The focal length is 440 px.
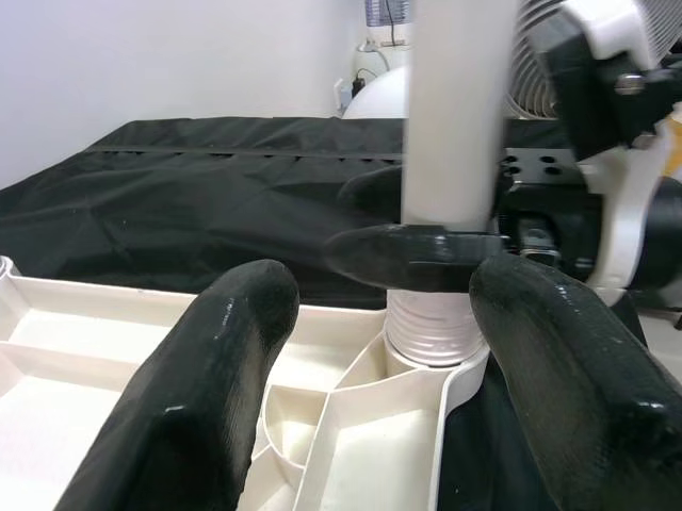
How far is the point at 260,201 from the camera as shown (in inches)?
14.57

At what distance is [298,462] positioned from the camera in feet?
0.629

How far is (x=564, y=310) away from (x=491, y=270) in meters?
0.023

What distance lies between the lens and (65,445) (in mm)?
208

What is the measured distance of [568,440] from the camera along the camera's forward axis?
0.207 ft

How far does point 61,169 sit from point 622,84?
0.515 metres

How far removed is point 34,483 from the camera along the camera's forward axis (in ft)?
0.640

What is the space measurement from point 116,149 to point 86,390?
13.91 inches

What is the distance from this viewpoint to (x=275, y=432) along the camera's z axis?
20.0cm

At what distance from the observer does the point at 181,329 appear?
0.067 m

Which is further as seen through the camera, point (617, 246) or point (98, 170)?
point (98, 170)

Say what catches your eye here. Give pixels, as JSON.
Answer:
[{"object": "fan", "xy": [530, 81]}]

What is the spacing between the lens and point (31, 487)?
0.194 metres

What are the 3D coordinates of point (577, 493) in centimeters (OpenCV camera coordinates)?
(3.3, 3.4, 6.1)

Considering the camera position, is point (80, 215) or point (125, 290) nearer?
point (125, 290)

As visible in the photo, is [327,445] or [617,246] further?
[327,445]

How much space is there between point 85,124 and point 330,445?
50.6 centimetres

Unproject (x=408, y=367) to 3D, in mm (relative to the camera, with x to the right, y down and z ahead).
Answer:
(31, 56, 212)
